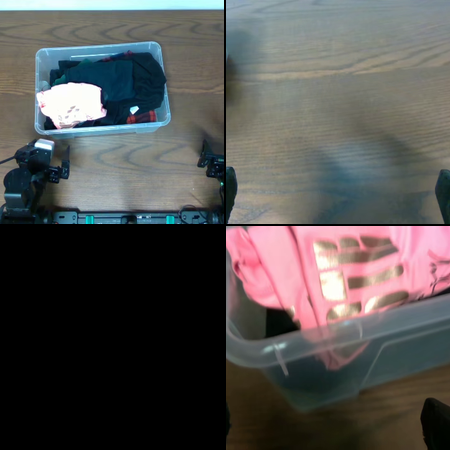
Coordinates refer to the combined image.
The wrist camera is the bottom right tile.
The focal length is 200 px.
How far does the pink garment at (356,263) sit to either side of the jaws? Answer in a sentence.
The arm's lateral step to align the jaws with the pink garment at (356,263) is 1.0 inches right.
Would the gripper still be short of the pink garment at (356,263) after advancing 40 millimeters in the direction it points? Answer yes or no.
yes
